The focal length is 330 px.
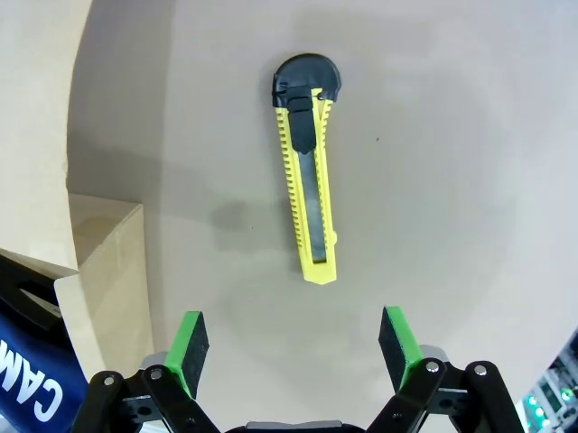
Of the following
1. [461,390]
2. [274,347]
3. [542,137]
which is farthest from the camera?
[274,347]

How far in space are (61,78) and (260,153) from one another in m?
0.12

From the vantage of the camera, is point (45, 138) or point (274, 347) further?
point (274, 347)

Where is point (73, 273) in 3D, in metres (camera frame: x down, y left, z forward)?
(0.024, 0.102, 0.129)

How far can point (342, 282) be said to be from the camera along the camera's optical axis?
233mm

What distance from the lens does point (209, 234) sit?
0.22 meters

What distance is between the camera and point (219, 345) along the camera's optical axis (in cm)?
26.0

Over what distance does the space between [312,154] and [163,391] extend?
142 millimetres

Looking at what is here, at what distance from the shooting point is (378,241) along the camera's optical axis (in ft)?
0.71

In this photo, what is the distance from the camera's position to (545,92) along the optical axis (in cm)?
16.8

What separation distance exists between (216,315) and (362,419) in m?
0.21

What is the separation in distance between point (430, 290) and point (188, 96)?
0.724 feet

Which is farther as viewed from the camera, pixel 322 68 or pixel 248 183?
pixel 248 183

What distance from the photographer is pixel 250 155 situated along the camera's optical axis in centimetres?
19.2

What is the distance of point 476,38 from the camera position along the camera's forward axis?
0.16 meters

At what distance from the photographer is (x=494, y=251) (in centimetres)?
22.2

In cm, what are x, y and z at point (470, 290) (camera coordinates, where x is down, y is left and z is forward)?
(5.6, -14.9, 23.8)

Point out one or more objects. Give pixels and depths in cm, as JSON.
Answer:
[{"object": "knife", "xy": [308, 171], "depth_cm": 18.9}]
